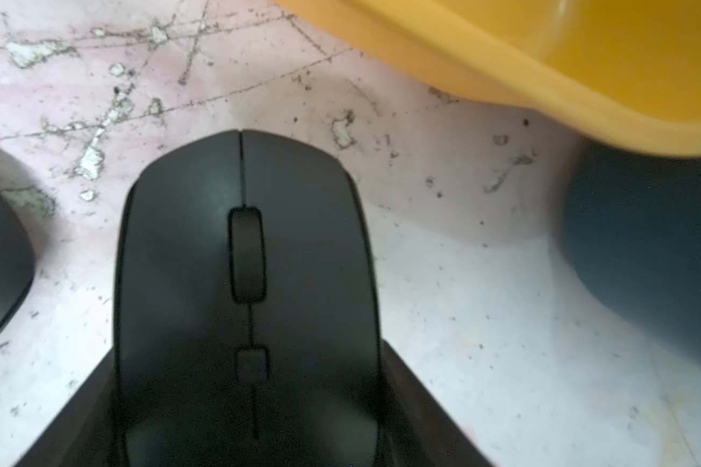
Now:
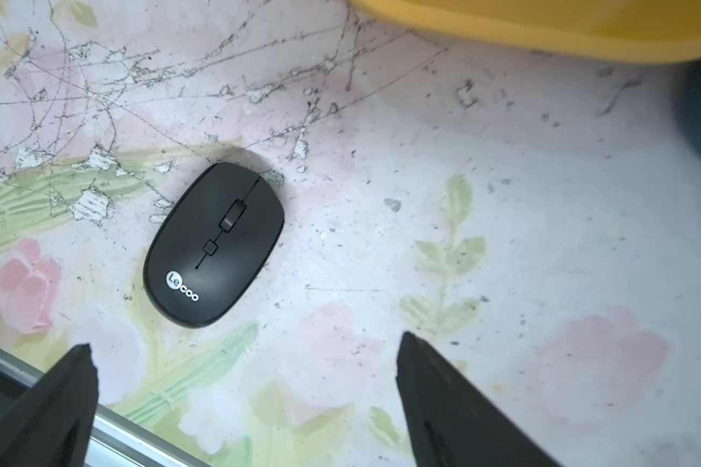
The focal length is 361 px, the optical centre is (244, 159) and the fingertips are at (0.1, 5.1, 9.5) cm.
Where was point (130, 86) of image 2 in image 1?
out of view
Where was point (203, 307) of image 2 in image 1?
out of view
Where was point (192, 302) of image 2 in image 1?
out of view
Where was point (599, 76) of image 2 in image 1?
[495, 143]
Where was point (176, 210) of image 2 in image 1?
out of view
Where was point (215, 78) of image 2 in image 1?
out of view
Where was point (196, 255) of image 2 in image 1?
out of view
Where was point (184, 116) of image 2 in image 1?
out of view
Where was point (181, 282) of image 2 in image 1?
out of view
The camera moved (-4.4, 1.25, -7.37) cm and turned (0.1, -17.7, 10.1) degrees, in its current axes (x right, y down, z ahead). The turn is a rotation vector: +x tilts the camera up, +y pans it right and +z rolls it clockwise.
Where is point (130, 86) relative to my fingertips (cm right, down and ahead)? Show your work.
Same point in image 1: out of view, so can't triangulate
Estimated depth ≈ 22.0 cm
Right of the camera ≈ -6.9 cm
Down from the camera ≈ -4.2 cm
Offset = (right, down, depth) − fingertips = (-6.9, -4.2, 22.0) − (0.1, 5.1, 9.5) = (-7.0, -9.3, 12.5) cm
If I closed now, would that point be between the fingertips? no
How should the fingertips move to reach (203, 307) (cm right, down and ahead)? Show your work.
Same point in image 1: out of view, so can't triangulate
Estimated depth ≈ 19.8 cm
Right of the camera ≈ -2.2 cm
Down from the camera ≈ 7.6 cm
Offset = (right, down, depth) − fingertips = (-2.2, 7.6, 19.8) − (0.1, 5.1, 9.5) = (-2.3, 2.5, 10.3) cm
If I closed now, would that point be between the fingertips? no
